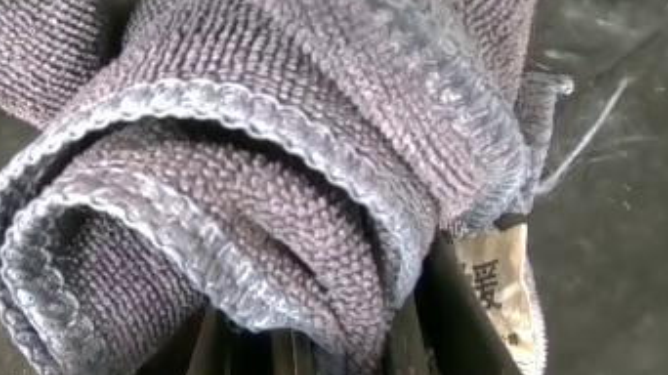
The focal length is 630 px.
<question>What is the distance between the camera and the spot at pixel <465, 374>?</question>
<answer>about 88 millimeters</answer>
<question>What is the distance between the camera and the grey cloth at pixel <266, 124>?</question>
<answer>about 77 millimeters</answer>
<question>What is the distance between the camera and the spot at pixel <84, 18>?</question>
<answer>about 84 millimeters</answer>
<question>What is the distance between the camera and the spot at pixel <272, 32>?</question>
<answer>about 81 millimeters</answer>
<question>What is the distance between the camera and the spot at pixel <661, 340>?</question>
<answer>about 215 millimeters</answer>
